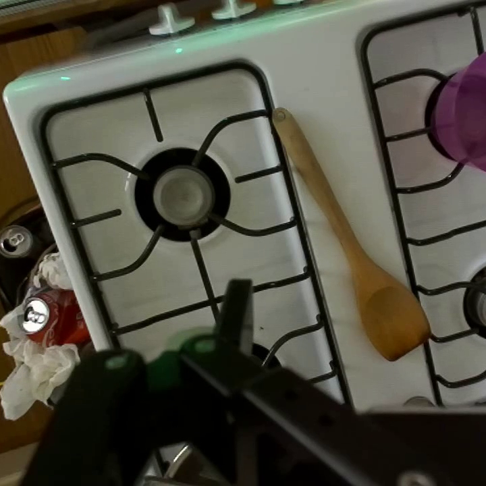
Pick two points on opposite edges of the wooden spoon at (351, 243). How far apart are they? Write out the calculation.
Real span ≈ 30.4 cm
Opposite edges: (276, 109), (410, 349)
Apparent span = √((410 - 276)² + (349 - 109)²) = 275 px
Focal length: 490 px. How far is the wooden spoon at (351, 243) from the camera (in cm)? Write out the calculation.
Depth = focal length · real span / apparent span = 490 · 30.4 / 275 = 54.2 cm
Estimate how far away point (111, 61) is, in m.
0.492
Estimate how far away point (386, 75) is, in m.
0.529
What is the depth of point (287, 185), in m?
0.533
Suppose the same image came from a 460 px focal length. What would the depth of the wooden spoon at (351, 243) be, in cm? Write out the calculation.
Depth = focal length · real span / apparent span = 460 · 30.4 / 275 = 50.9 cm
